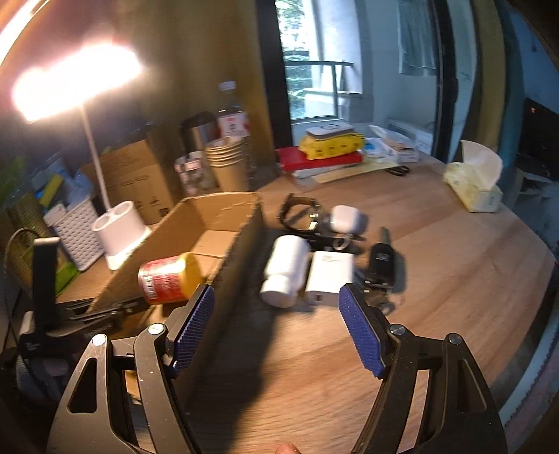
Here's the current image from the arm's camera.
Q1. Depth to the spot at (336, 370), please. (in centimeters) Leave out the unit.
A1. 15.9

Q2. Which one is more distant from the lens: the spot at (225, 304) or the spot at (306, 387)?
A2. spot at (225, 304)

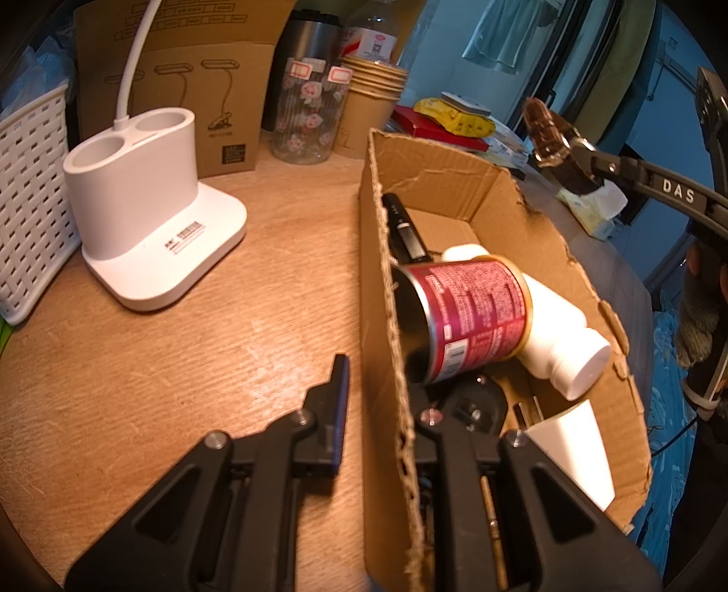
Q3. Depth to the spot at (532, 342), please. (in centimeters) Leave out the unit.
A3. 11.5

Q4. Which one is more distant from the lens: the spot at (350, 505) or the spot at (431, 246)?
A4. spot at (431, 246)

